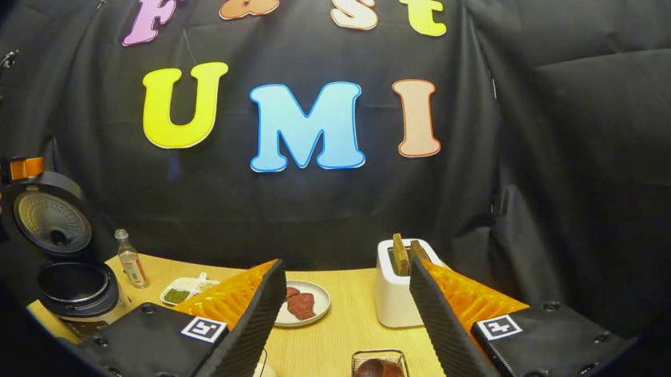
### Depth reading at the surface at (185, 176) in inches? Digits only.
29.6

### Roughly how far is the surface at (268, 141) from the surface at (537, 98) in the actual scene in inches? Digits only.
36.0

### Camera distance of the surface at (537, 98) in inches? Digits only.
23.6

